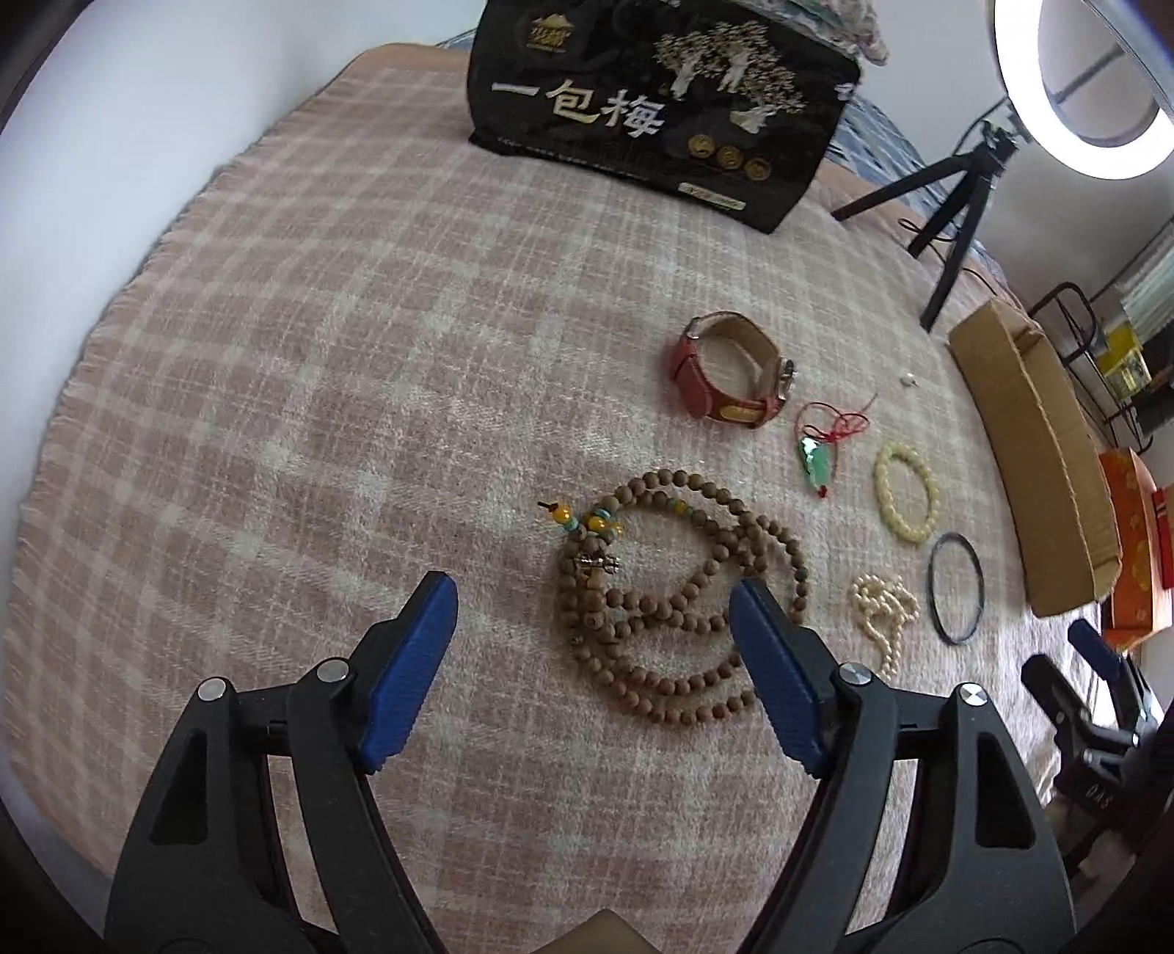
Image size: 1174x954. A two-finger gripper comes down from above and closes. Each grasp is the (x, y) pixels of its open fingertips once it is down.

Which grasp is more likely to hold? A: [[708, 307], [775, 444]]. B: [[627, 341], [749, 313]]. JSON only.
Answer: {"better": "A", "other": "slips"}

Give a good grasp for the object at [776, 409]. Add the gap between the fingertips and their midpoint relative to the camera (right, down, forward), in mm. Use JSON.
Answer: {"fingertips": [[666, 319], [790, 429]], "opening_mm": 80, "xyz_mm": [67, -43, 206]}

